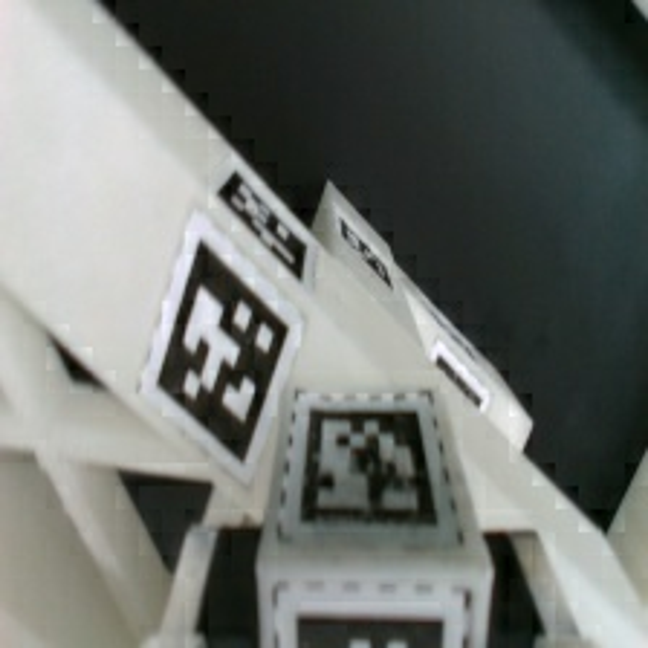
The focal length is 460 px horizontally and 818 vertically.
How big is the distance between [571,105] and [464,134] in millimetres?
42

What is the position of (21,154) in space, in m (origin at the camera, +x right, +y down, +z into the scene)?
(-0.059, -0.018, 0.089)

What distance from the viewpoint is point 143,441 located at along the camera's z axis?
4.31 inches

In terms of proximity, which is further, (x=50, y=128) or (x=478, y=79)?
(x=478, y=79)

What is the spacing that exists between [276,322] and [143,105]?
0.036 meters

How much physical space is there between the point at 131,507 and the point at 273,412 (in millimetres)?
53

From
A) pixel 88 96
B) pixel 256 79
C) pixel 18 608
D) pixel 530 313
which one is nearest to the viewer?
pixel 88 96

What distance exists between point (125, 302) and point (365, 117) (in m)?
0.111

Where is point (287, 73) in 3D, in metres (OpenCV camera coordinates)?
(-0.016, -0.053, 0.176)

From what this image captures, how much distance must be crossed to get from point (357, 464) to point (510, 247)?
0.463 feet

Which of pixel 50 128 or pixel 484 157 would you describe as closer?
pixel 50 128

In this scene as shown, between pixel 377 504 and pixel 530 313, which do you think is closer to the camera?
pixel 377 504

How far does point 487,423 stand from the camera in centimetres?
12.5

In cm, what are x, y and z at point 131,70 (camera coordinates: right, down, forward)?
(-4.3, -3.0, 10.0)

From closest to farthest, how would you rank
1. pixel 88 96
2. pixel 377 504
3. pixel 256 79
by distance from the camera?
1. pixel 377 504
2. pixel 88 96
3. pixel 256 79

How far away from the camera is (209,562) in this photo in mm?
73

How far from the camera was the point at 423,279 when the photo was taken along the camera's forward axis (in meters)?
0.193

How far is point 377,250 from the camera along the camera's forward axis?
17.5cm

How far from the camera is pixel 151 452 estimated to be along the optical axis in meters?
0.109

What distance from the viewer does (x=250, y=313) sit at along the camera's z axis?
0.094 meters

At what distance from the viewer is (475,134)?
0.182 metres

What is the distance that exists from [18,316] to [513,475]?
0.124 meters

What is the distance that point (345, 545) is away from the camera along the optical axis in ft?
0.202
